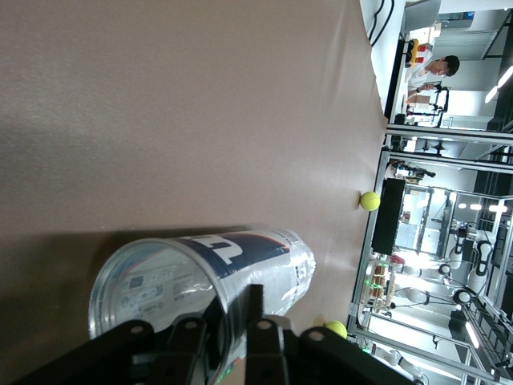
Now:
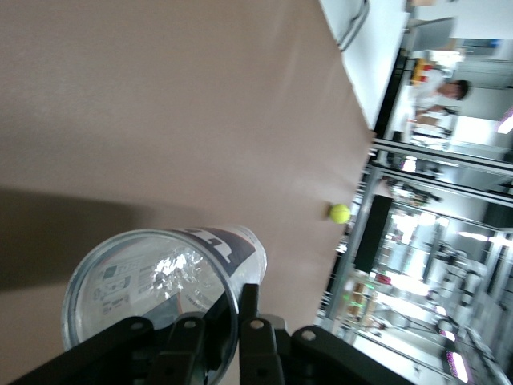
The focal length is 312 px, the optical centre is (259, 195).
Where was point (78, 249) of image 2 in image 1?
hidden
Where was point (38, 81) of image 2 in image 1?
[221, 119]
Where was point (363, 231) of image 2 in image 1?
[376, 215]
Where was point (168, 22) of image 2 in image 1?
[284, 47]
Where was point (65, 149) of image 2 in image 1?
[231, 177]
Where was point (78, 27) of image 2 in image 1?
[242, 66]
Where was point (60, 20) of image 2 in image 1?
[233, 62]
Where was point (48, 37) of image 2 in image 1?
[227, 79]
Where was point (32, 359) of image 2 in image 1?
hidden
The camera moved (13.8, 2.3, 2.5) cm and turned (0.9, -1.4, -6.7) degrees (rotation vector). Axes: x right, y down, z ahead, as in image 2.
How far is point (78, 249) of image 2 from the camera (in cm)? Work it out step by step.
Match in image 1: hidden, so can't triangulate
Depth by eye ≈ 27.7 cm
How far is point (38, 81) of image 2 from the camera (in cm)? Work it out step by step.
Match in image 1: (221, 119)
Lens distortion: small
With the camera's turn undone = (221, 119) rotated by (-0.9, 1.4, 6.7) degrees = (238, 121)
Shift in x = 238 − 38 = 200 px
Pixels from centre = 238 − 259 = -21 px
Depth = (focal length × move right − pixels from centre × move ahead) ÷ shift = (312 × 13.8 − (-21) × 2.5) ÷ 200 = (4305.6 − (-52.5)) ÷ 200 = 4358.1 ÷ 200 = 21.8 cm
